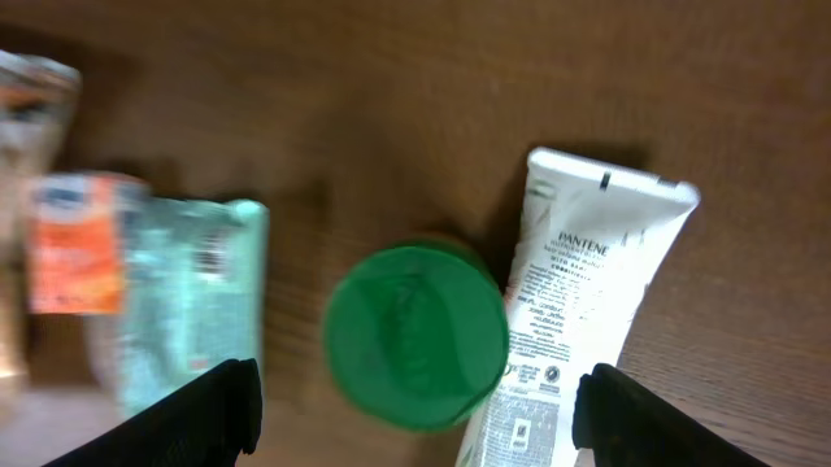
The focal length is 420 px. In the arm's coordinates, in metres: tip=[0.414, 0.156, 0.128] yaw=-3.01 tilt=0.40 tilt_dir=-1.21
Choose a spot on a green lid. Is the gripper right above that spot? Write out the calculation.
Green lid: at (417, 326)
Where the gripper would land: (426, 328)
Error right in the picture ≈ -0.003 m
Error up in the picture ≈ 0.000 m
Picture right, in the arm's axes = (cos(yaw), sin(yaw)) = (cos(-3.01), sin(-3.01)) = (-0.991, -0.131)
Picture up, in the arm's axes = (-sin(yaw), cos(yaw)) = (0.131, -0.991)
Move = error right × picture right + error up × picture up = -0.003 × (-0.991, -0.131) + 0.000 × (0.131, -0.991) = (0.003, 0.000) m
Target = tip + move = (0.414, 0.156) + (0.003, 0.000) = (0.417, 0.156) m
Distance to move = √(0.003² + 0.000²) = 0.003 m
Lined up (within 0.02 m)? 0.003 < 0.02, so yes
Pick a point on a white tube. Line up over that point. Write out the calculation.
White tube: at (604, 212)
Where the gripper would land: (426, 328)
Error right in the picture ≈ 0.078 m
Error up in the picture ≈ 0.041 m
Picture right, in the arm's axes = (cos(yaw), sin(yaw)) = (cos(-3.01), sin(-3.01)) = (-0.991, -0.131)
Picture up, in the arm's axes = (-sin(yaw), cos(yaw)) = (0.131, -0.991)
Move = error right × picture right + error up × picture up = 0.078 × (-0.991, -0.131) + 0.041 × (0.131, -0.991) = (-0.072, -0.051) m
Target = tip + move = (0.414, 0.156) + (-0.072, -0.051) = (0.342, 0.105) m
Distance to move = √((-0.072)² + (-0.051)²) = 0.088 m
Lined up before moving (within 0.02 m)? 0.088 ≥ 0.02, so no
